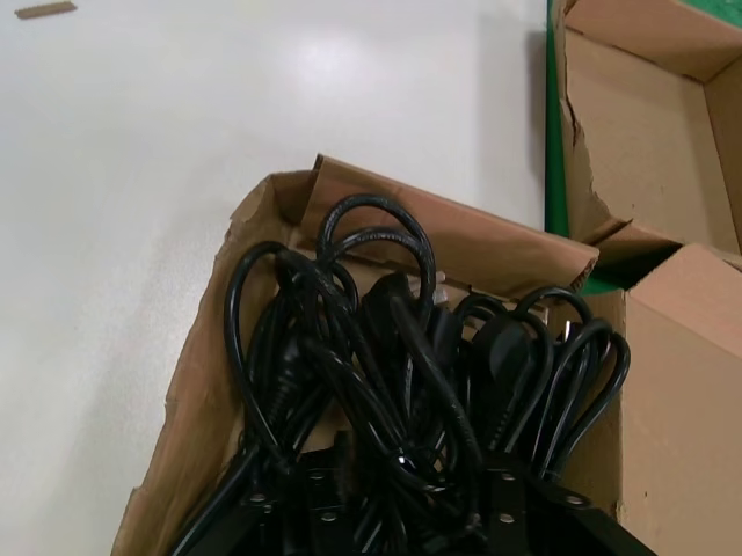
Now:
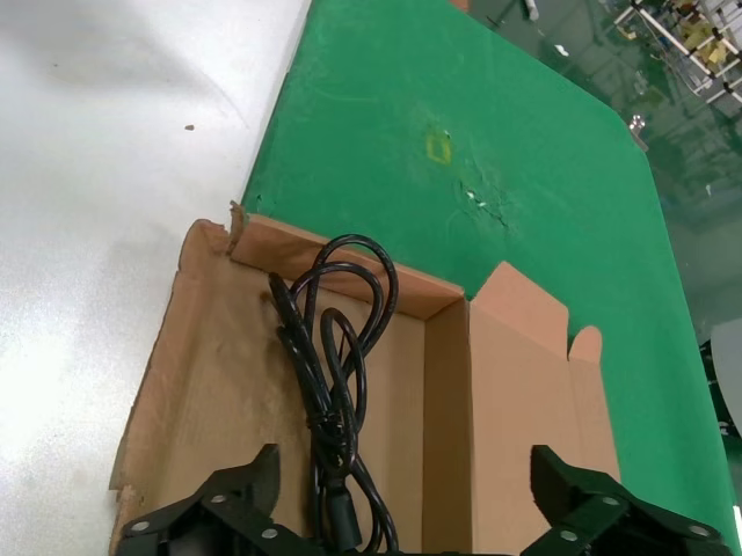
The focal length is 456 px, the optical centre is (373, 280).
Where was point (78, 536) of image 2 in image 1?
[518, 184]
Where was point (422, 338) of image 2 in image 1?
[704, 97]
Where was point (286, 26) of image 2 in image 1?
out of view
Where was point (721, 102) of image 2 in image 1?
out of view
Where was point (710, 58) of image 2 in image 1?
out of view
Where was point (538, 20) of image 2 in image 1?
out of view
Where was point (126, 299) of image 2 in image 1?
[499, 51]
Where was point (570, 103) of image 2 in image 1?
out of view
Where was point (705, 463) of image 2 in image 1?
out of view
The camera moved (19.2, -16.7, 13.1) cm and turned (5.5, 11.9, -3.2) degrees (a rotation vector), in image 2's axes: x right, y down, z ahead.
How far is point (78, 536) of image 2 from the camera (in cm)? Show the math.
Same point in image 1: (518, 184)
Lens distortion: small
Corrected for the turn = (518, 184) rotated by (-5.5, -11.9, 3.2) degrees = (421, 237)
Disparity in x = 421 − 78 = 343 px
Pixels from centre = 421 − 373 = 48 px
Depth = (focal length × move right − pixels from centre × move ahead) ÷ disparity = (456 × 19.2 − 48 × 13.1) ÷ 343 = (8755.2 − 628.8) ÷ 343 = 8126.4 ÷ 343 = 23.7 cm
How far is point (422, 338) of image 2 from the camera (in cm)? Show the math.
Same point in image 1: (704, 97)
Lens distortion: small
Corrected for the turn = (704, 97) rotated by (-5.5, -11.9, 3.2) degrees = (577, 177)
Disparity in y = 177 − 338 = -161 px
Pixels from centre = 177 − 280 = -103 px
Depth = (focal length × move down − pixels from centre × move ahead) ÷ disparity = (456 × (-16.7) − (-103) × 13.1) ÷ (-161) = (-7615.2 − (-1349.3)) ÷ (-161) = -6265.9 ÷ (-161) = 38.9 cm
